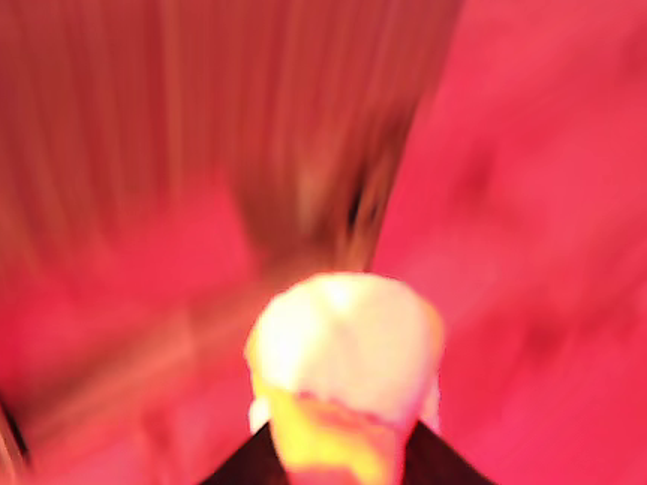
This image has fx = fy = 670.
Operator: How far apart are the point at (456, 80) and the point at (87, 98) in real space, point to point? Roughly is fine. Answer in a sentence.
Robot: That's roughly 318 mm.
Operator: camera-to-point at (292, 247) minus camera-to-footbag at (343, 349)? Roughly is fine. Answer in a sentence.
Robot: The point at (292, 247) is 198 mm farther back.
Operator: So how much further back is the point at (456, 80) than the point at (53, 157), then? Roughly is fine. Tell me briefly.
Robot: Close to 275 mm.
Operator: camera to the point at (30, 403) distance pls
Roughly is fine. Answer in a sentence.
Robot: It's 236 mm away.
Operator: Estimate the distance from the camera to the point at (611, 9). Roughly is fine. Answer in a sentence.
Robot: The depth is 506 mm.
